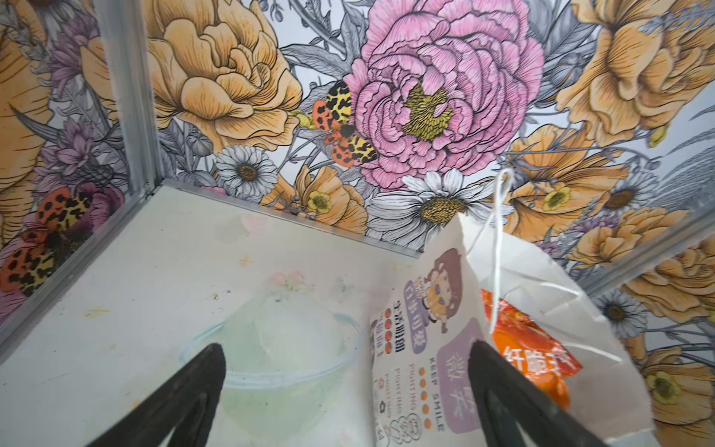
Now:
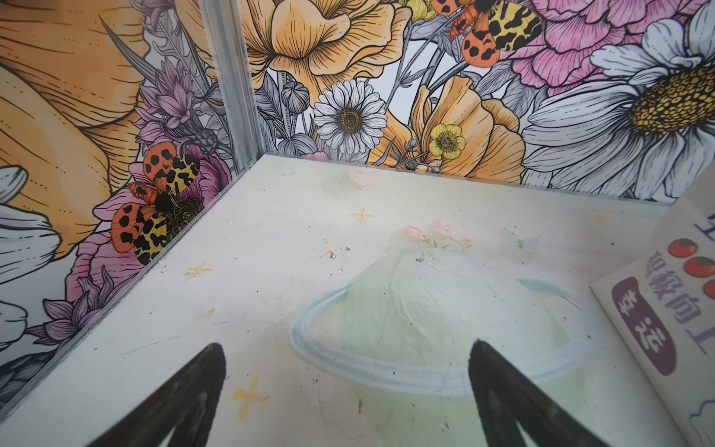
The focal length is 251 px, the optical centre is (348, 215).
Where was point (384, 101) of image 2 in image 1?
[276, 167]
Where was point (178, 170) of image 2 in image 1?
[70, 208]
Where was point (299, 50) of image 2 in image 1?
[206, 114]
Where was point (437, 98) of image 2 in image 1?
[314, 175]
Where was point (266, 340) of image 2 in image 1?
[158, 365]
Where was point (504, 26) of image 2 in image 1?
[356, 148]
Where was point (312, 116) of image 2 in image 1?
[214, 161]
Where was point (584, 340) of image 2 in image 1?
[352, 350]
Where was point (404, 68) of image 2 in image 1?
[292, 151]
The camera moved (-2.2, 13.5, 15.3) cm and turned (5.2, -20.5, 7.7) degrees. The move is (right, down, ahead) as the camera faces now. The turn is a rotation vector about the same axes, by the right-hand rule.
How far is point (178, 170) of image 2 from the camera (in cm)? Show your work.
Match in image 1: (70, 208)
Lens distortion: small
Without the rotation = (70, 208) rotated by (-5.2, 20.5, -7.7) degrees = (219, 253)
Disparity in y = 253 − 170 = 83 px
Pixels from centre = 253 − 215 = 38 px
Depth = (focal length × move down − pixels from centre × move ahead) ÷ disparity = (251 × 13.5 − 38 × 15.3) ÷ 83 = (3388.5 − 581.4) ÷ 83 = 2807.1 ÷ 83 = 33.8 cm
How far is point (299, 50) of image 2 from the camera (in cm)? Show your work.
Match in image 1: (206, 114)
Lens distortion: small, but non-square pixels can throw off triangulation
Depth by eye ≈ 39.2 cm
